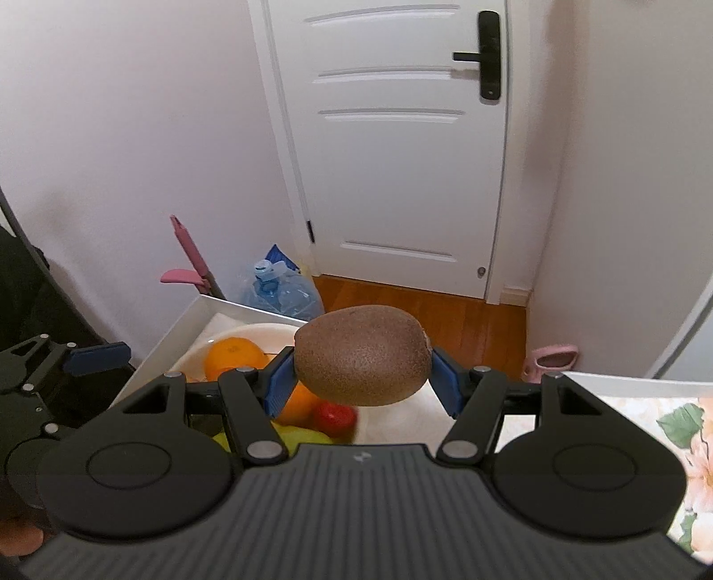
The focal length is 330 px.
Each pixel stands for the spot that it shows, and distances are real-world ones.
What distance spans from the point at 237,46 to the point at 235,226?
2.054 feet

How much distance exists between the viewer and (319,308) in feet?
3.347

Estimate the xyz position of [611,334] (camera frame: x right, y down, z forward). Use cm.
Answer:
(42.2, 9.8, 43.8)

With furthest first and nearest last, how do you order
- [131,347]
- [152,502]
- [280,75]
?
[280,75], [131,347], [152,502]

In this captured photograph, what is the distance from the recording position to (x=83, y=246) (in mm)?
542

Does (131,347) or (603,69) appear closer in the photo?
(603,69)

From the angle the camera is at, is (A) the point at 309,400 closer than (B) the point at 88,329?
Yes

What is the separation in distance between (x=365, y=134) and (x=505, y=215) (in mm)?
555

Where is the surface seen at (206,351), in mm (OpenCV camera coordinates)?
(-155, 75, 300)

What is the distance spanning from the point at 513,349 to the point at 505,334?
75 mm

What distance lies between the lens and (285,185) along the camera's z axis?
1.293 m

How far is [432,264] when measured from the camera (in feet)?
4.364

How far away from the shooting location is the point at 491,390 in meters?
0.081

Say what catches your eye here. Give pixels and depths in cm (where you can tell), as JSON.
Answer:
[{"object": "brown kiwi", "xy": [362, 354], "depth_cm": 11.6}, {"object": "water bottle", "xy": [285, 292]}]

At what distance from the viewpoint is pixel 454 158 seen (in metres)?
1.004

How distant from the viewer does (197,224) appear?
0.892 m

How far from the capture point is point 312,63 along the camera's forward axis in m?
0.933

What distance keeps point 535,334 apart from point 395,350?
3.648 feet
